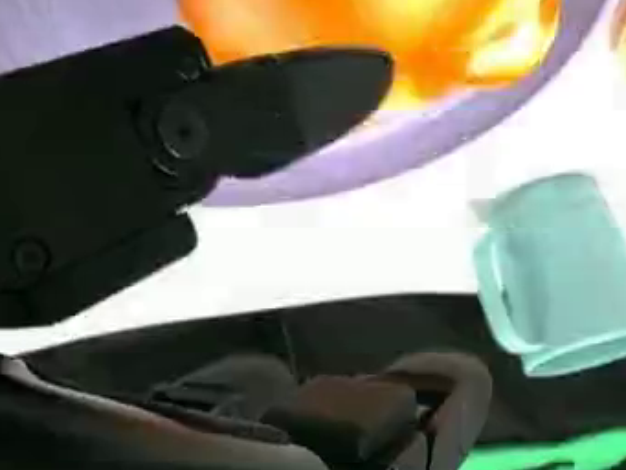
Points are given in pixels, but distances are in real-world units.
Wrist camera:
The Euclidean distance from the spot at pixel (621, 48) to the spot at pixel (52, 6) measures 20.7 cm.
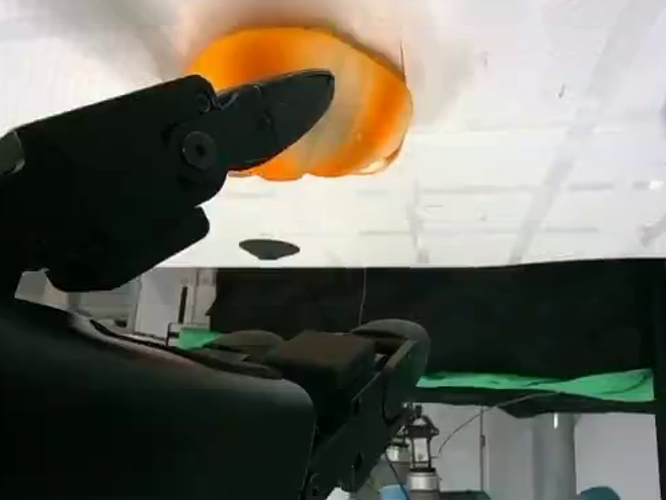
The Euclidean distance from the spot at pixel (649, 80) to the spot at pixel (501, 465) measures 158.3 cm.
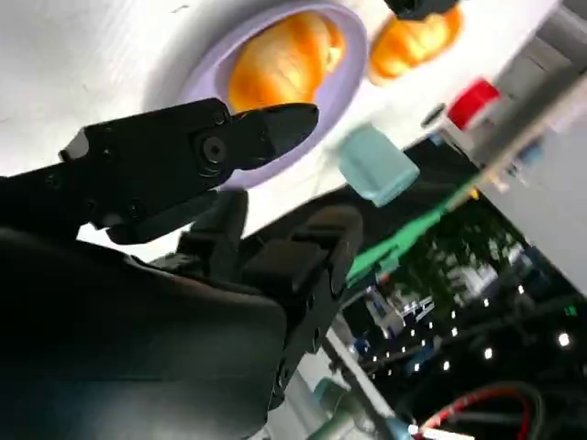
The Euclidean distance from the spot at pixel (550, 334) to the spot at pixel (212, 79) measures 532.9 cm.
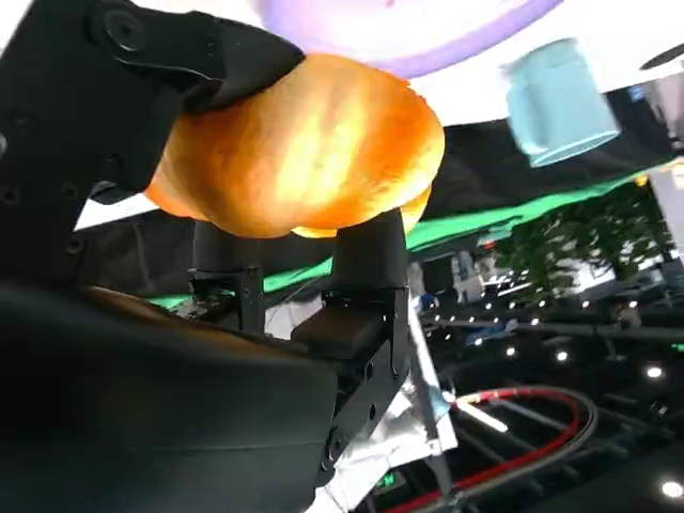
The Euclidean distance from the spot at pixel (648, 353) to the spot at pixel (501, 360) measures 157.9 cm.
